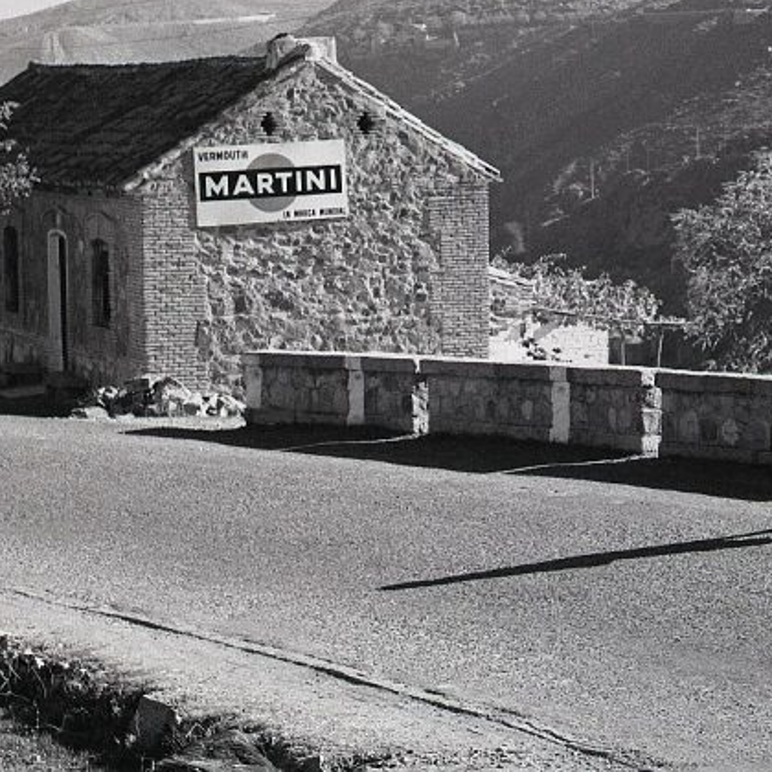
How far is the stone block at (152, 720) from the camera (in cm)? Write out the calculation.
Edges: (164, 698), (143, 752)
Real span ≈ 28.0 cm
Span in the image = √((164 − 143)² + (752 − 698)²) = 58 px
Focal length ≈ 2010 px
Depth = focal length × real span ÷ span in the image = 2010 × 28.0 ÷ 58 = 970.3 cm
